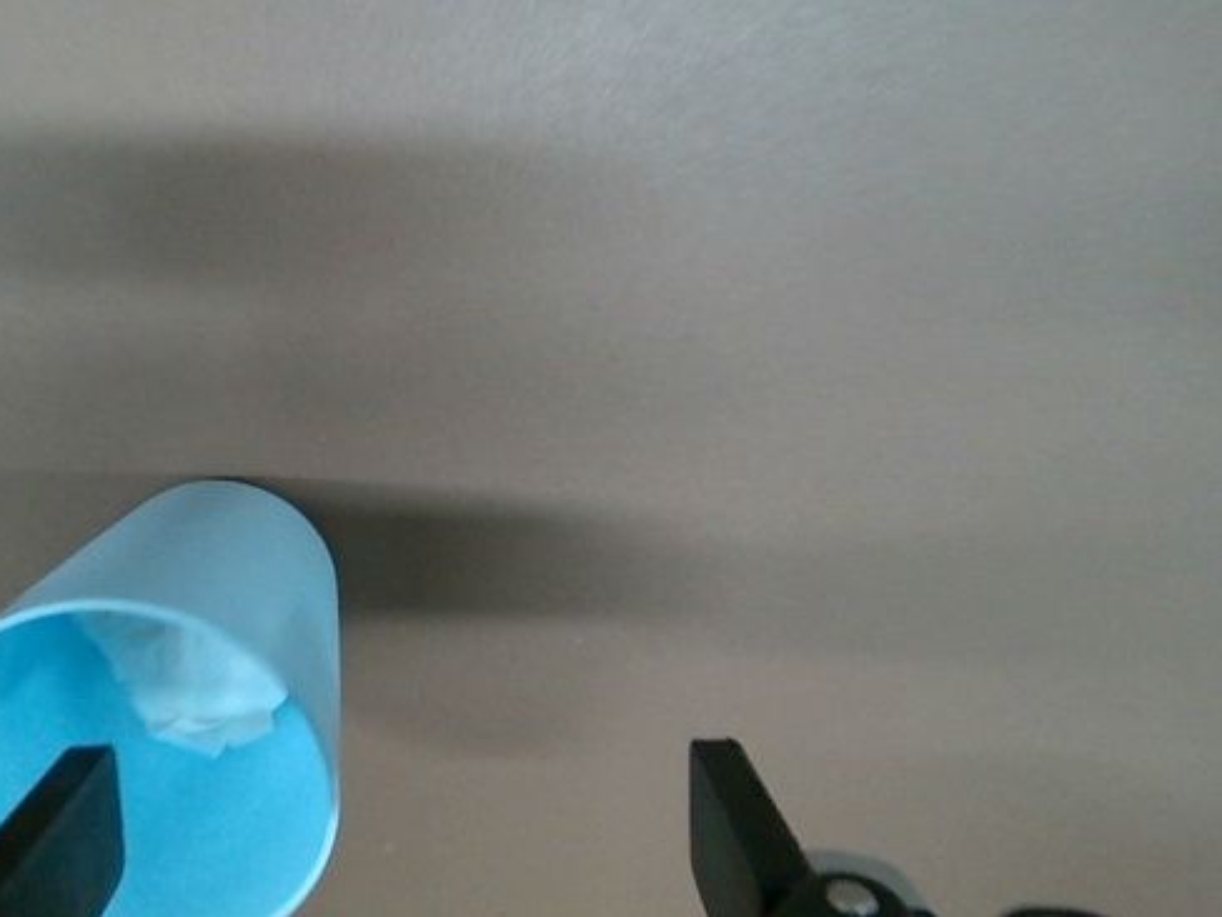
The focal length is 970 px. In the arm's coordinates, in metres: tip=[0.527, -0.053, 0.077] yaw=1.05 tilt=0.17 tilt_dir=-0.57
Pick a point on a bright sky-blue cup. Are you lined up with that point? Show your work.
Bright sky-blue cup: at (229, 835)
Spot straight below the gripper: (428, 542)
Error right in the picture: about -0.041 m
Error up in the picture: about -0.042 m
Picture right, in the arm's axes = (cos(yaw), sin(yaw)) = (cos(1.05), sin(1.05)) = (0.498, 0.867)
Picture up, in the arm's axes = (-sin(yaw), cos(yaw)) = (-0.867, 0.498)
Move = error right * picture right + error up * picture up = -0.041 * (0.498, 0.867) + (-0.042) * (-0.867, 0.498) = (0.016, -0.056) m
Goal = tip + move = (0.527, -0.053) + (0.016, -0.056) = (0.543, -0.109) m
Length of the move = sqrt(0.016^2 + (-0.056)^2) = 0.058 m
Lined up (within 0.02 m)? 0.058 >= 0.02, so no
